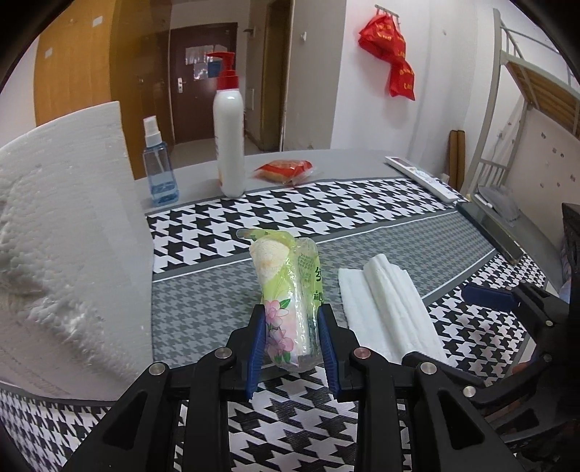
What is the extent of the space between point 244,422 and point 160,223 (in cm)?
24.3

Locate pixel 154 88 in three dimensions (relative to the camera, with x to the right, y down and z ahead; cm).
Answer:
(-144.4, -173.3, 154.1)

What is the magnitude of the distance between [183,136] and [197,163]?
1.23 metres

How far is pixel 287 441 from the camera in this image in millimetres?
99

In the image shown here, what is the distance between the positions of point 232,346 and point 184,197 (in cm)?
27.5

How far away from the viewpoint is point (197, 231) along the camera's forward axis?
0.780ft

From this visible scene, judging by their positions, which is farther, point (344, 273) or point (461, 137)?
point (461, 137)

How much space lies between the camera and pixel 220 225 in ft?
0.81

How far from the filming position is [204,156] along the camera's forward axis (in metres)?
2.48

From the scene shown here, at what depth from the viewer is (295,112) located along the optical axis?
5.137 ft

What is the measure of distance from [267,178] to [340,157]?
207 mm

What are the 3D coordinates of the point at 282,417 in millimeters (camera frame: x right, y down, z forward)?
(-6, 103, 112)

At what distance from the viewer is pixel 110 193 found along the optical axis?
0.11m

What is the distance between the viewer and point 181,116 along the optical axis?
107.18 inches

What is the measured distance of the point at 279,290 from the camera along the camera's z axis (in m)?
0.12

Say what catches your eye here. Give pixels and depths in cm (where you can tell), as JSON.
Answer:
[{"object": "houndstooth tablecloth", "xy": [326, 207], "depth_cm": 28.8}, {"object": "big white foam block", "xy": [69, 247]}, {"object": "blue spray bottle", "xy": [158, 171], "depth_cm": 24.8}, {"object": "white cloth", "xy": [388, 309], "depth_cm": 15.7}, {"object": "red snack packet", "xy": [285, 171], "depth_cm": 31.9}, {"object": "white pump bottle", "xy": [228, 138], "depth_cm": 23.5}]

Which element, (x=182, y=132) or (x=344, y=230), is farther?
(x=182, y=132)
